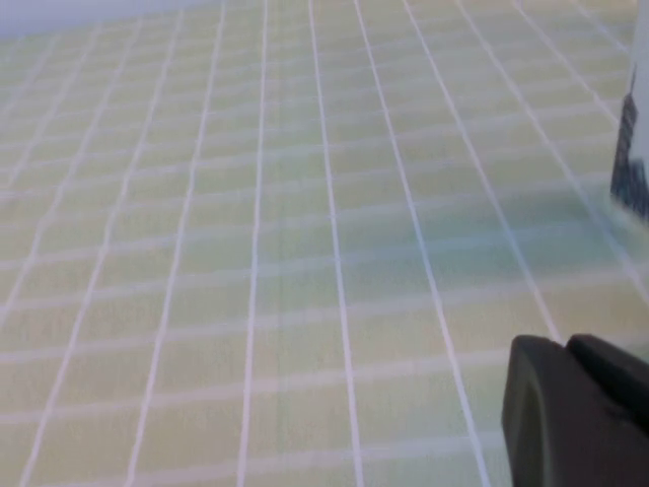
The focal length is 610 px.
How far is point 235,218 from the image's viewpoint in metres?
0.376

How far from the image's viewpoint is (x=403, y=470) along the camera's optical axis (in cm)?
23.9

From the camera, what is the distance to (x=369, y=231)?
0.349 metres

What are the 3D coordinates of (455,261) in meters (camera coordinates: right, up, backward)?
(0.071, -0.005, -0.321)

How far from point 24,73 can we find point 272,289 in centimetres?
42.3

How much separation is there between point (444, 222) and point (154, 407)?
0.181 metres

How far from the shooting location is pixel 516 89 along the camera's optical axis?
1.448 feet

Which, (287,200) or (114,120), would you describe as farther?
(114,120)

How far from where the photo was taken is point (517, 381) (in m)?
0.108

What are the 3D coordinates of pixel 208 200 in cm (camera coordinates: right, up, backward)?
(-7.2, 3.3, -39.5)

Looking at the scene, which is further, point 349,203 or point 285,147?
point 285,147

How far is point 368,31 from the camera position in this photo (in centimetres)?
55.6

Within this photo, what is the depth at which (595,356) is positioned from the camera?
4.08 inches

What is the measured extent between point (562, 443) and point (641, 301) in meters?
0.239

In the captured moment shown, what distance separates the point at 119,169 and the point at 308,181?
0.144m

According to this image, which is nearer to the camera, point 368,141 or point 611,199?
point 611,199

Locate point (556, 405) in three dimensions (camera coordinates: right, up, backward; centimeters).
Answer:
(3.3, -2.2, -8.8)

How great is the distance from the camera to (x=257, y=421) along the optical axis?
26.4 cm

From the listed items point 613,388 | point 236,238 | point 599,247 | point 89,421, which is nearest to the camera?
point 613,388

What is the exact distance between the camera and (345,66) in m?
0.511

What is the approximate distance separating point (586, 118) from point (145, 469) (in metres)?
0.336

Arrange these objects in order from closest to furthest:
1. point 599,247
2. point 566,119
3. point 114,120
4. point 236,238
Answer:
point 599,247 < point 236,238 < point 566,119 < point 114,120

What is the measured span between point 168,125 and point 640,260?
34.2 cm
